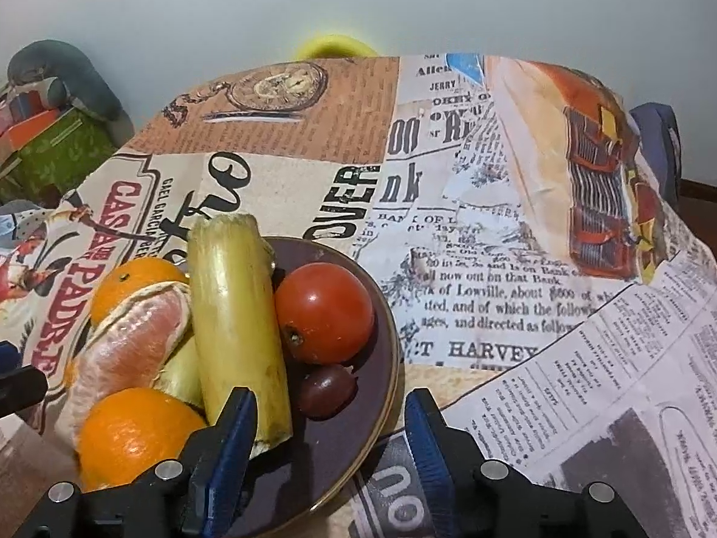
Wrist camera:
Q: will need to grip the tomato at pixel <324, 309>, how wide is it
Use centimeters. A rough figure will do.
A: 4 centimeters.
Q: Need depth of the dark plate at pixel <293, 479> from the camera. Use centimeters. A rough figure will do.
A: 14 centimeters.
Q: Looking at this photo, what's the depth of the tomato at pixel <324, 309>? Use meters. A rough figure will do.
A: 0.16 meters.
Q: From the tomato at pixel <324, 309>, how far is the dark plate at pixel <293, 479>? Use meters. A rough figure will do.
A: 0.07 meters.
